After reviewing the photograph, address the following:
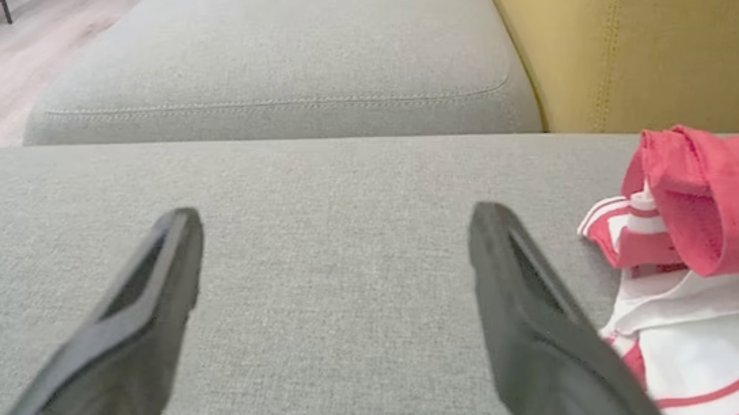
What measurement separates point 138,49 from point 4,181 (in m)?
0.324

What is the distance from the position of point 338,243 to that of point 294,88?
1.123 ft

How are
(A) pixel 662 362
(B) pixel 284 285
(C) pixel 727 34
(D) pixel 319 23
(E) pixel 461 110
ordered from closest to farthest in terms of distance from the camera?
(A) pixel 662 362 < (B) pixel 284 285 < (C) pixel 727 34 < (E) pixel 461 110 < (D) pixel 319 23

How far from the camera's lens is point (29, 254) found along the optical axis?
37.2 centimetres

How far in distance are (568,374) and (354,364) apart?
218 millimetres

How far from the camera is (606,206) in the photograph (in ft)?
1.120

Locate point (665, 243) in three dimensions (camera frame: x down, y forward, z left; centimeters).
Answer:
(1.5, 28.9, -12.3)

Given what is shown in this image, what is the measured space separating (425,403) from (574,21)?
0.465m

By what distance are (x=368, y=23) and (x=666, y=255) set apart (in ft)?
1.744

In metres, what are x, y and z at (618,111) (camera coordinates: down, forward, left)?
(-0.086, 0.613, -0.223)

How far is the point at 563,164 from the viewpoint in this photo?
44.4 cm

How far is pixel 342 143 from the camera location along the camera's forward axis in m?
0.496

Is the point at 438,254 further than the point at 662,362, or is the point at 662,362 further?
the point at 438,254

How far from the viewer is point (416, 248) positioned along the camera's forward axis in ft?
1.168

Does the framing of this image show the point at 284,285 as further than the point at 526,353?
Yes

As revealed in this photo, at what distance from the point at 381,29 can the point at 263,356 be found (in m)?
0.520

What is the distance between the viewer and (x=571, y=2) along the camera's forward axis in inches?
24.44

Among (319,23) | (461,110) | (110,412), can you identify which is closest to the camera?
(110,412)

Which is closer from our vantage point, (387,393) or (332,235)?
(387,393)

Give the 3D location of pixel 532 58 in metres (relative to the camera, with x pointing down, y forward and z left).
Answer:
(-0.166, 0.753, -0.181)

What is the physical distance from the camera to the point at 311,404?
27.6cm

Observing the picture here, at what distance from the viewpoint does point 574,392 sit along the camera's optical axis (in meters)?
0.079

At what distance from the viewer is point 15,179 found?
46.9 centimetres
